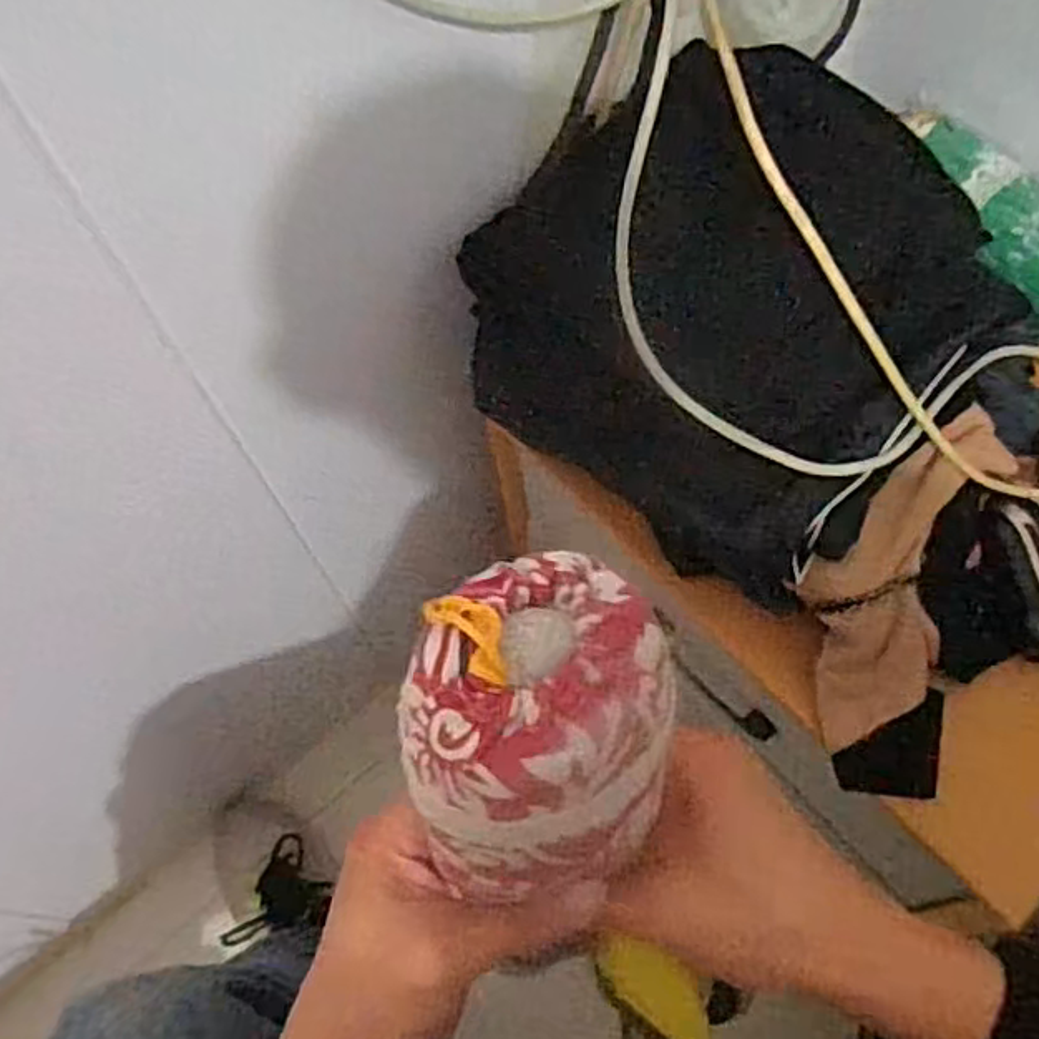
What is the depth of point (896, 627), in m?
0.564
